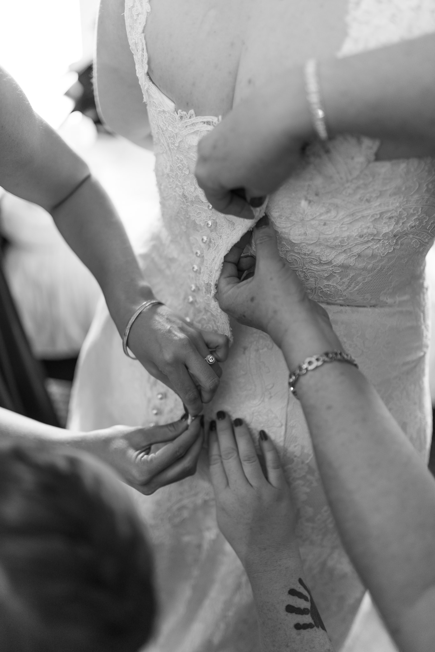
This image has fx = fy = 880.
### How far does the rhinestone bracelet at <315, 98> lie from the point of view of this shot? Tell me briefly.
It's about 68.4 centimetres away.

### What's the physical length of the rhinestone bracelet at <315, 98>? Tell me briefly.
Looks like 6.4 centimetres.

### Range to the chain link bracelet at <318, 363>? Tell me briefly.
I'd estimate 76.2 centimetres.

